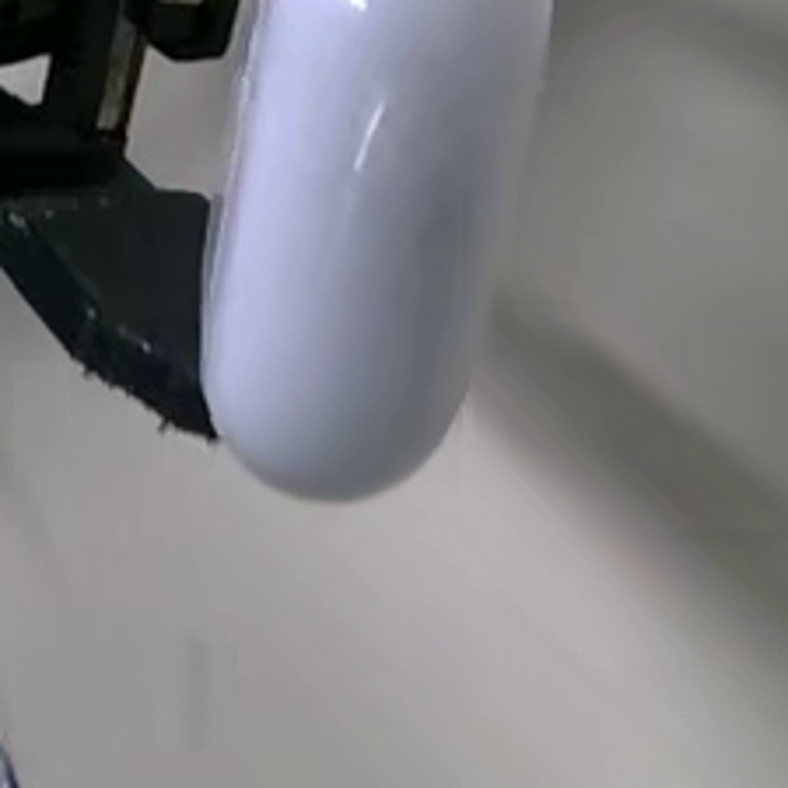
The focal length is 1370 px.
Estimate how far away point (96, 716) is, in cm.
24.9
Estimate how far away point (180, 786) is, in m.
0.229
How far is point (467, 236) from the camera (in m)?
0.091
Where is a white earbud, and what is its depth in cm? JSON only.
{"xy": [390, 82], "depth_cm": 8.6}
